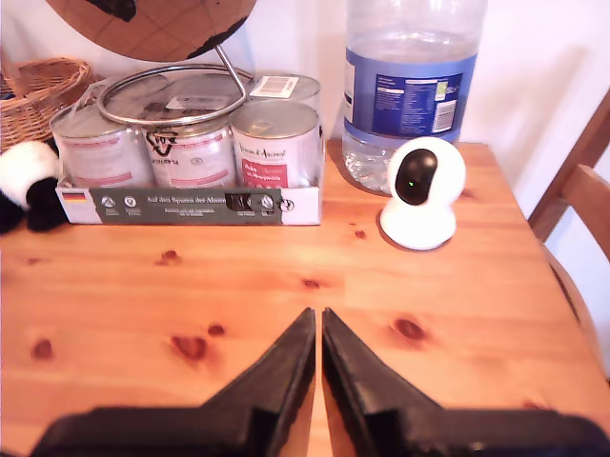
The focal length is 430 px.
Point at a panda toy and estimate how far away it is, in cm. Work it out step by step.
Location: (30, 170)
Edges: (27, 142), (33, 230)
Apparent span = sqrt((33 - 27)^2 + (230 - 142)^2) = 88 px
True span: about 11.2 cm
Depth = focal length * true span / apparent span = 430 * 11.2 / 88 = 54.7 cm
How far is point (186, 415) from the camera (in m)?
0.056
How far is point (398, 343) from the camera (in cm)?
38.6
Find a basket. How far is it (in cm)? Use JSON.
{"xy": [24, 111], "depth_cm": 55.5}
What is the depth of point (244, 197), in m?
0.504
